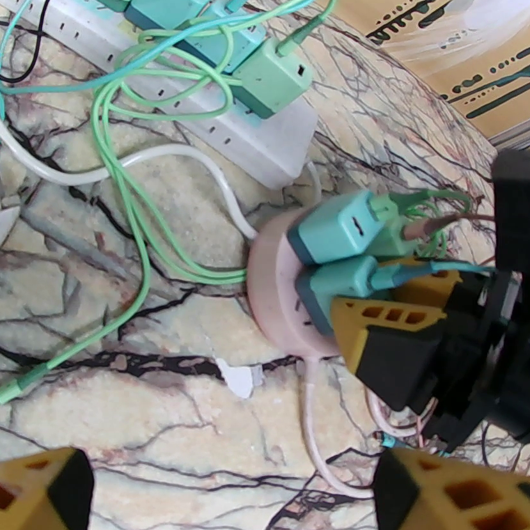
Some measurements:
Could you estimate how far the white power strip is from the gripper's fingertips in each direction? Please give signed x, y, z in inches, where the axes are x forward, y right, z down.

7.4, 1.1, -4.8

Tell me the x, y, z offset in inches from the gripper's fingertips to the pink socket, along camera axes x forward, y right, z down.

6.2, 1.1, -1.6

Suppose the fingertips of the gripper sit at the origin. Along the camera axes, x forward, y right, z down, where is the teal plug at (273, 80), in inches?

6.2, 1.1, -6.3

